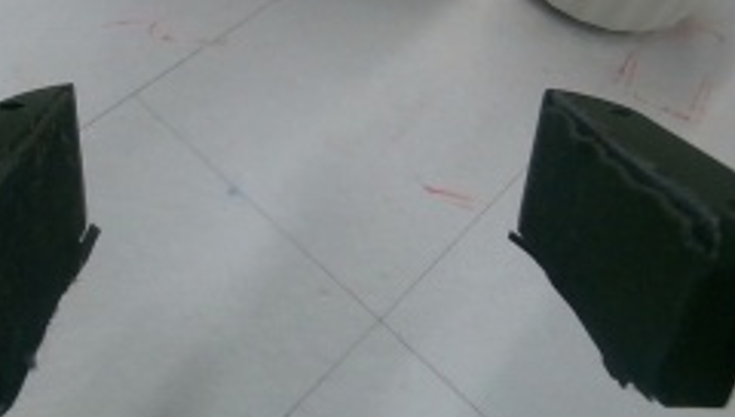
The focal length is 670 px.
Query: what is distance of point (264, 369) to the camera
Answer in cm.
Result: around 15.0 cm
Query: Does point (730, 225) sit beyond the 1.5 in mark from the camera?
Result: yes
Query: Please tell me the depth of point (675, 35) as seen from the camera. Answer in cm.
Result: around 23.3 cm
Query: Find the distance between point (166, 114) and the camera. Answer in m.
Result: around 0.180 m
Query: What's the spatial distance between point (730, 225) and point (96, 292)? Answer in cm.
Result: around 12.7 cm
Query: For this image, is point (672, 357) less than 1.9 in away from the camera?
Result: no
